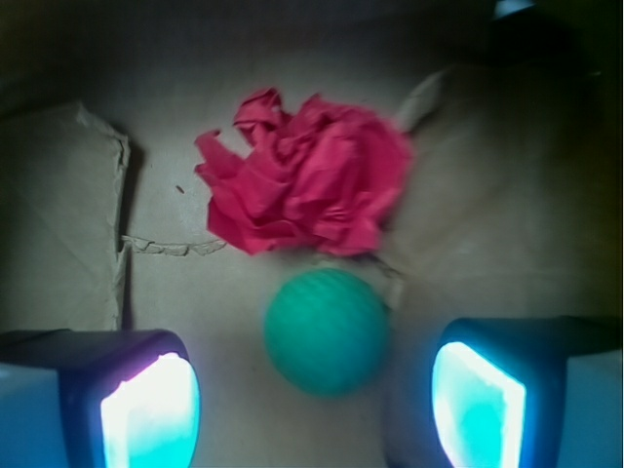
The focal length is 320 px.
Q: Estimate the camera's range to the spot at column 138, row 87. (in m) Return JSON.
A: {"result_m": 0.125}
Q: In terms of distance from the camera, does the spot at column 481, row 277 exceed the spot at column 382, row 124? Return JSON.
A: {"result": true}
Q: What's the depth to the spot at column 34, row 308? (in m) Return JSON.
A: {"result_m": 0.129}
Q: How far is the spot at column 139, row 33 beyond the spot at column 261, row 211 as seen from the camera? (in m) Return JSON.
A: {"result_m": 0.030}
Q: Camera-to-red tuft at pixel column 307, row 186 range? (in m) Return JSON.
A: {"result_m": 0.084}
Q: Length of the straight line joining the red tuft at pixel column 307, row 186 and the green ball at pixel column 328, row 329? (in m) Return JSON.
A: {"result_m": 0.039}
Q: Give me the depth of the green ball at pixel column 328, row 329. (in m) Return JSON.
A: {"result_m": 0.087}
Q: How far off is the spot at column 272, row 110 from whoever took this picture? (in m) Return JSON.
A: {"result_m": 0.099}
